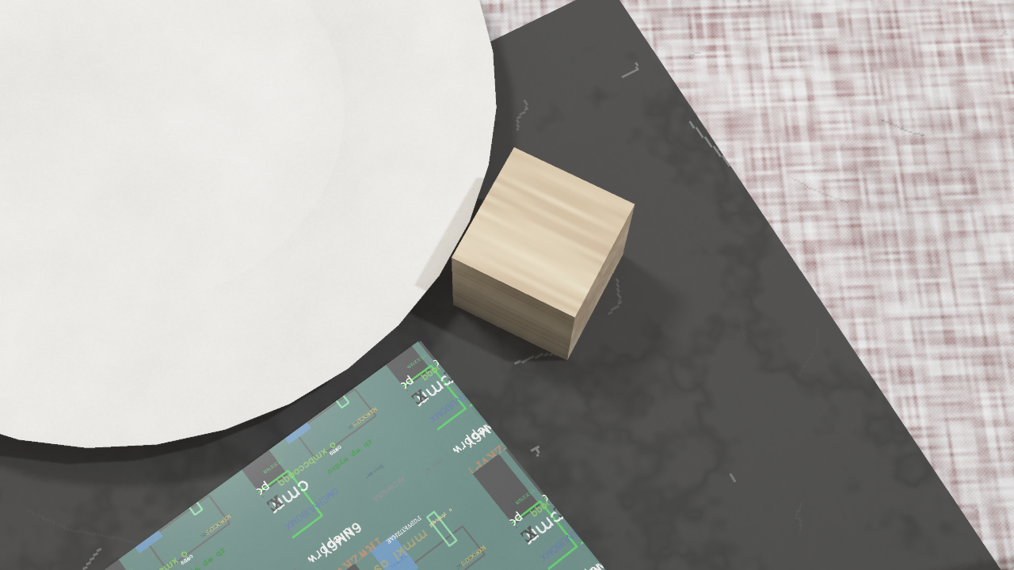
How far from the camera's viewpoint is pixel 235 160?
0.54 meters

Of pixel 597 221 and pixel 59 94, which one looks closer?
pixel 597 221

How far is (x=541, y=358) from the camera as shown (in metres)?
0.53

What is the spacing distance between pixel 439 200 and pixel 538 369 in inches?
2.53

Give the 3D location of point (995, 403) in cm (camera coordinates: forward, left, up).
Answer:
(52.3, -15.9, -3.9)

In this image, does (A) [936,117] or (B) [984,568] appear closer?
(B) [984,568]

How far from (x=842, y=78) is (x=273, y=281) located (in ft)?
0.69

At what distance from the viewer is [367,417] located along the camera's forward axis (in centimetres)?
49.5

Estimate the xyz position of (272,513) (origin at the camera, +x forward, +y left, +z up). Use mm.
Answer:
(484, 71, -69)

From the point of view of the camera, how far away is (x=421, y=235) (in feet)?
1.72

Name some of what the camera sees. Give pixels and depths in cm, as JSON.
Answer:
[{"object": "cube", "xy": [540, 252], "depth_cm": 49.3}]

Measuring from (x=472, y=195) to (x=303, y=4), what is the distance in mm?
100

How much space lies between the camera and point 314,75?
555mm

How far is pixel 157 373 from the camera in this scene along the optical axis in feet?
1.67

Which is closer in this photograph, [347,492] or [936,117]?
[347,492]

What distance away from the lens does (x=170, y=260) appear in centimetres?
53.0

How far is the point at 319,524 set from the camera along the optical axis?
0.48 metres

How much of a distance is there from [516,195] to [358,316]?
64mm
